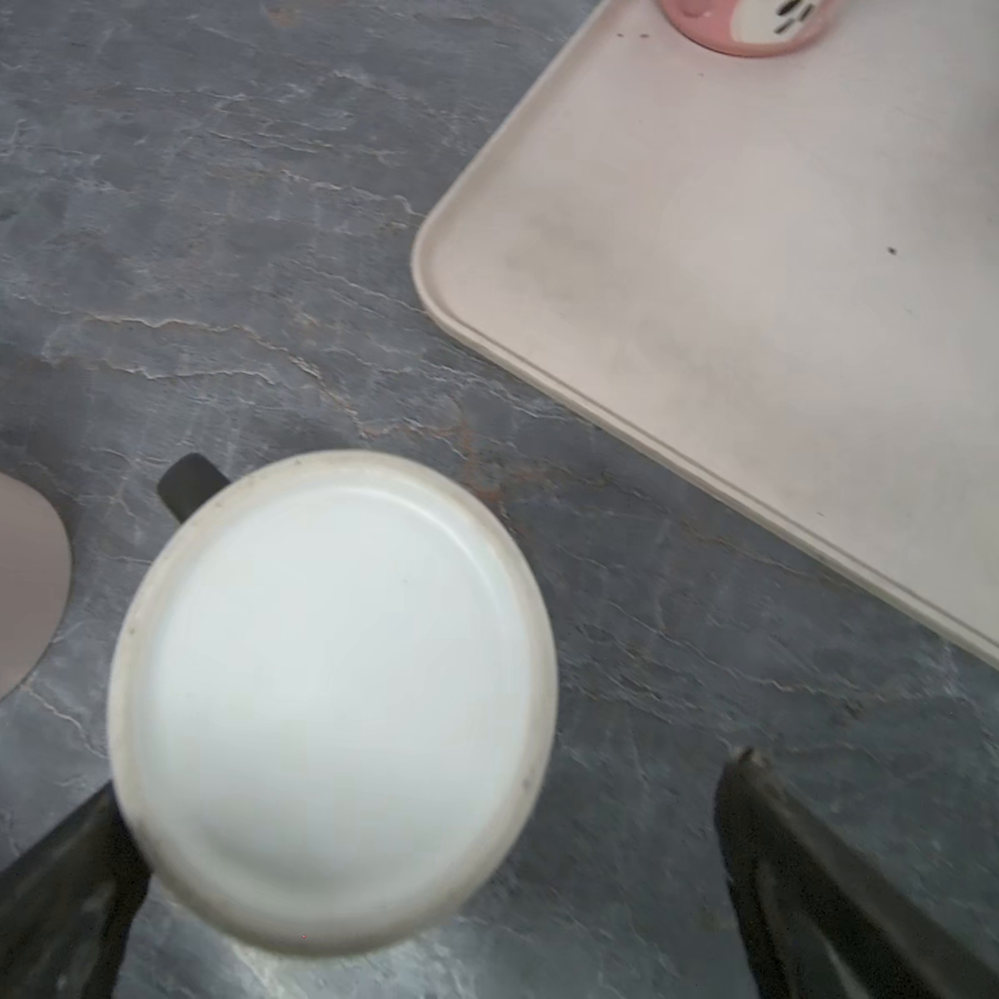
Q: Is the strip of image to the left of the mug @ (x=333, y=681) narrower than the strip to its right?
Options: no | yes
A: yes
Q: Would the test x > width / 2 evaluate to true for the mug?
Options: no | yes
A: no
